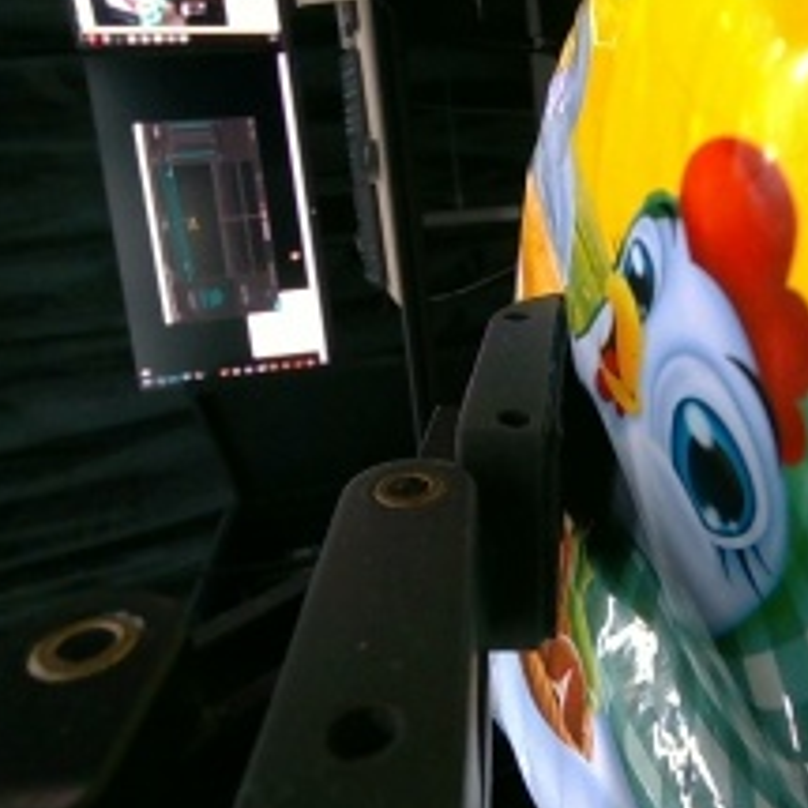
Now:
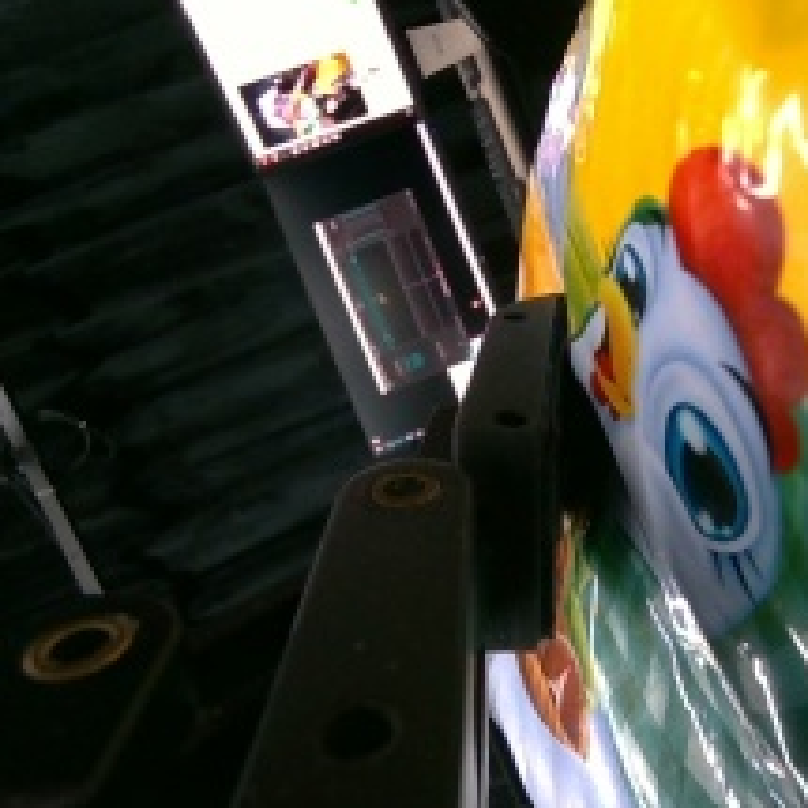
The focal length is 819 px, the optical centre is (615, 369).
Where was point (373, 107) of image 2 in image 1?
[234, 20]
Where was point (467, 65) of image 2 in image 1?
[347, 9]
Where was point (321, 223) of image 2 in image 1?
[142, 125]
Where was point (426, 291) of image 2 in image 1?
[244, 228]
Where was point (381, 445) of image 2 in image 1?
[150, 379]
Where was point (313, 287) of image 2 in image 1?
[116, 193]
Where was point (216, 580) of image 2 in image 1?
out of view
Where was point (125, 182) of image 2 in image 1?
out of view
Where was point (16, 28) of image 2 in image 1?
out of view
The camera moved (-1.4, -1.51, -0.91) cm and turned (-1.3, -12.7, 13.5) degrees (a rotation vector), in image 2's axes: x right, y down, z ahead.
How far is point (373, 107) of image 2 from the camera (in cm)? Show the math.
In image 1: (234, 20)
Lens distortion: small
Corrected for the turn = (234, 20) rotated by (1.3, 12.7, -13.5) degrees = (368, 99)
Disparity in y = 99 − 107 = -8 px, too small to triangulate
Depth by eye ≈ 170.2 cm
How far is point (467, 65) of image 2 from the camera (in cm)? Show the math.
In image 1: (347, 9)
Lens distortion: small
Corrected for the turn = (347, 9) rotated by (1.3, 12.7, -13.5) degrees = (460, 56)
Disparity in y = 56 − 65 = -9 px, too small to triangulate
Depth by eye ≈ 151.0 cm
